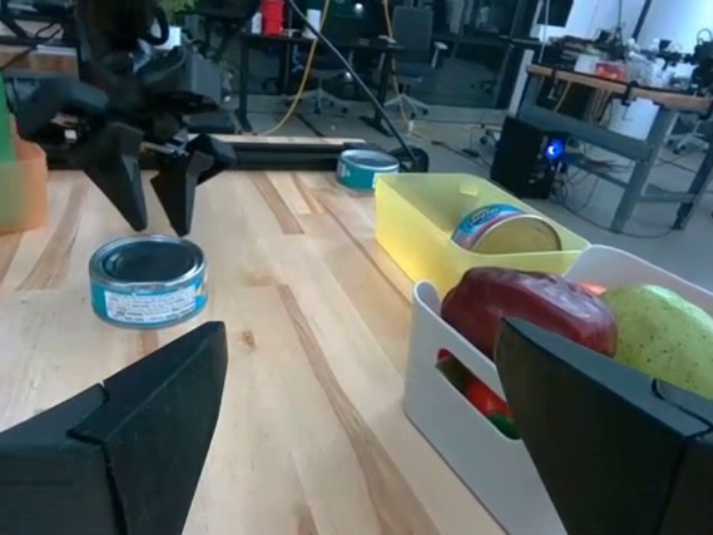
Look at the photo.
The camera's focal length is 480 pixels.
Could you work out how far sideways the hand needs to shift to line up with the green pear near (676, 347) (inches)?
right 6 inches
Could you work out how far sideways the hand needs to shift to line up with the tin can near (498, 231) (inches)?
right 5 inches
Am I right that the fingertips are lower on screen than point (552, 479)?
no
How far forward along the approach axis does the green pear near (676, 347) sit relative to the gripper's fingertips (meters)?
roughly 0.10 meters
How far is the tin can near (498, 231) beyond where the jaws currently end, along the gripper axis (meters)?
roughly 0.27 meters
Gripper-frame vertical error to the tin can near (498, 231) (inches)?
down 2 inches
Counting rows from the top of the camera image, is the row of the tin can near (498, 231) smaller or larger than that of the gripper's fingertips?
smaller
